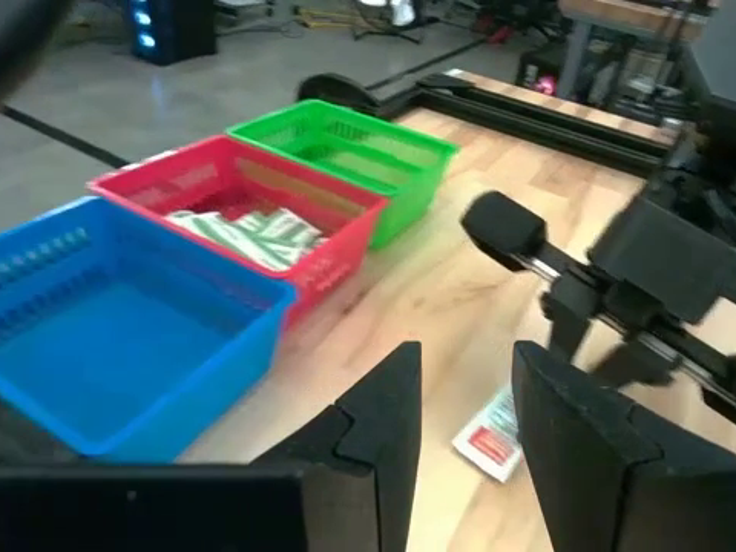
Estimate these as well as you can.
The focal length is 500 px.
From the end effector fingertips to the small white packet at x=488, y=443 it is 17 cm.
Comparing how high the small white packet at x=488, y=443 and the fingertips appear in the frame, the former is lower.
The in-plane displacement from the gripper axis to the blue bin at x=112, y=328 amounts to 19 cm to the left and 7 cm down.
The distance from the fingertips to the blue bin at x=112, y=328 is 25 cm.
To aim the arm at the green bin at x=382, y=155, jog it 5 cm to the left and 1 cm up.
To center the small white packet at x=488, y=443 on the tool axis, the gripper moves 2 cm to the right and 11 cm down.
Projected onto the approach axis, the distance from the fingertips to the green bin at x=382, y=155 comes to 36 cm.
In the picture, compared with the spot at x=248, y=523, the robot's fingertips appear higher.
